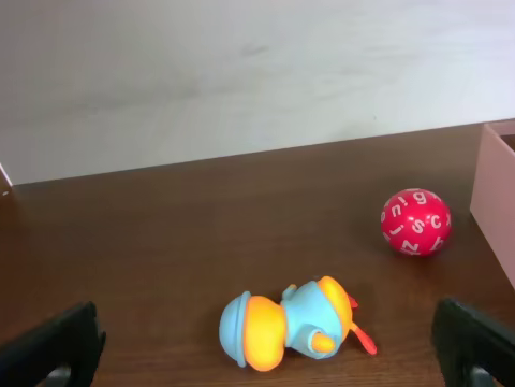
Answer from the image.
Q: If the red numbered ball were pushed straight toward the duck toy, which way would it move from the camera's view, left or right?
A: left
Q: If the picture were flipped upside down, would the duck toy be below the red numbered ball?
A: no
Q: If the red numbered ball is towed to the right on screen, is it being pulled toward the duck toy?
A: no
